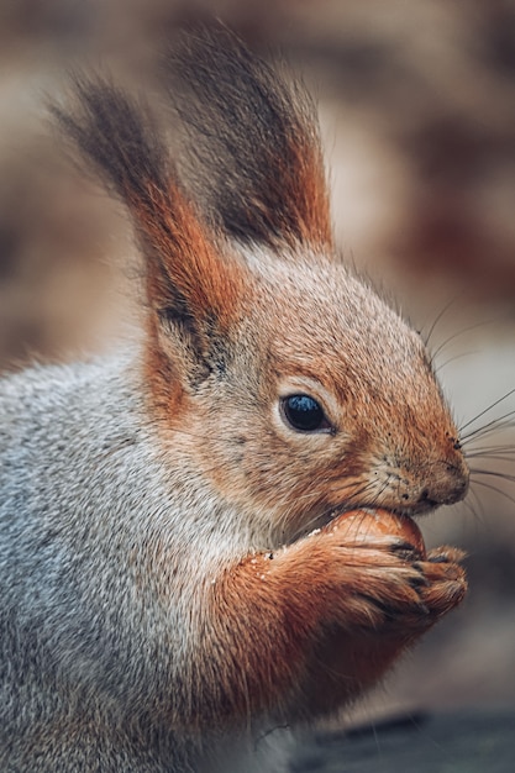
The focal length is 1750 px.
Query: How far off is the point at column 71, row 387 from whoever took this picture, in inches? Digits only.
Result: 13.8
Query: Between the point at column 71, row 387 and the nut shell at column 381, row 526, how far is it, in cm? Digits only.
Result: 8.1
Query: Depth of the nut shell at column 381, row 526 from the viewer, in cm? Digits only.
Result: 30.0
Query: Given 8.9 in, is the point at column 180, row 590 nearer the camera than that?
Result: No.
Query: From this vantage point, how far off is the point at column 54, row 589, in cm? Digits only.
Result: 32.3
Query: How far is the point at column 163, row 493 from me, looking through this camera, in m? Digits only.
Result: 0.316
